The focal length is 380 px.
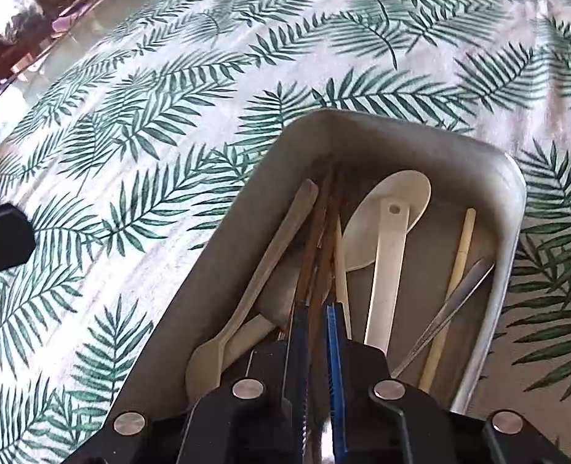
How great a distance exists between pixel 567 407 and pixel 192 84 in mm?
379

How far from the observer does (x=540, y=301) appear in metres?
0.159

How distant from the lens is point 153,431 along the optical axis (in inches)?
2.79

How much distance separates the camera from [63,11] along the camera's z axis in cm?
116.3

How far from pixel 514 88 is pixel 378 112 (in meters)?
0.113

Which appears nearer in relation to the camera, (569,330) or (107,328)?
(569,330)

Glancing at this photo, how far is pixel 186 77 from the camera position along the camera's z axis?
348mm

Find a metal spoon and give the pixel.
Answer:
[322, 460]

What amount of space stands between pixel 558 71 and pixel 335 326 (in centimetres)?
29.4

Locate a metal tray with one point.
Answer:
(503, 176)

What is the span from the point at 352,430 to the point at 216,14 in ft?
1.590

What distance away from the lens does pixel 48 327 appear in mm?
231

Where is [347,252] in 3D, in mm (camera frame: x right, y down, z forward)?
(31, 11, 191)

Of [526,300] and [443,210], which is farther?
[443,210]

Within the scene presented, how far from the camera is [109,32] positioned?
0.516m

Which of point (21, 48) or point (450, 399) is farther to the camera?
point (21, 48)

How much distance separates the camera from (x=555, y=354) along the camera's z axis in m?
0.144

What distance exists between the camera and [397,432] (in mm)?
69

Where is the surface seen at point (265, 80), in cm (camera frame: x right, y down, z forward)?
(-1.9, -13.0, 30.9)
